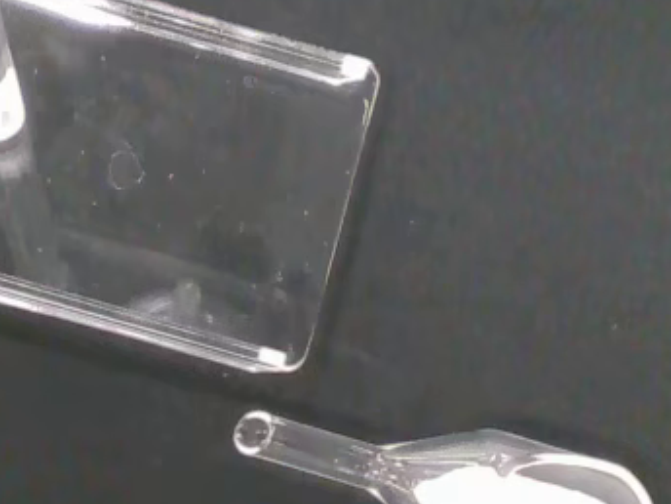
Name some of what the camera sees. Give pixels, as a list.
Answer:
- glass spoon (490, 503)

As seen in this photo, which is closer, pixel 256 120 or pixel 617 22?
pixel 256 120

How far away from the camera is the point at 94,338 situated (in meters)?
0.309

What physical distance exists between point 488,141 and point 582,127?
1.11 inches

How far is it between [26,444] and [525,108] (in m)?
0.170

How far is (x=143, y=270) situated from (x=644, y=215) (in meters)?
0.142

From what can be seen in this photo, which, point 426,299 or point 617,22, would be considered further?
point 617,22

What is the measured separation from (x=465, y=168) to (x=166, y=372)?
10.3cm

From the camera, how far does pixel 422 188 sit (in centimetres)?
33.7

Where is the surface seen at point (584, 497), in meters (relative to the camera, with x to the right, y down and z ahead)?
(0.062, 0.062, 0.304)

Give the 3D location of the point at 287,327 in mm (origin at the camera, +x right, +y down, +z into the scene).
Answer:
(-13, 20, 317)

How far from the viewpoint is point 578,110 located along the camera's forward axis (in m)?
0.353

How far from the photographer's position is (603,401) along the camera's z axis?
0.322 meters

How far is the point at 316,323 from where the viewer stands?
319mm

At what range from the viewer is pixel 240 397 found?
0.309 meters

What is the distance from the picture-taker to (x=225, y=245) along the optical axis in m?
0.323

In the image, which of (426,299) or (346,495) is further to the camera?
(426,299)

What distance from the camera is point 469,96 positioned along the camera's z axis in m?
0.350
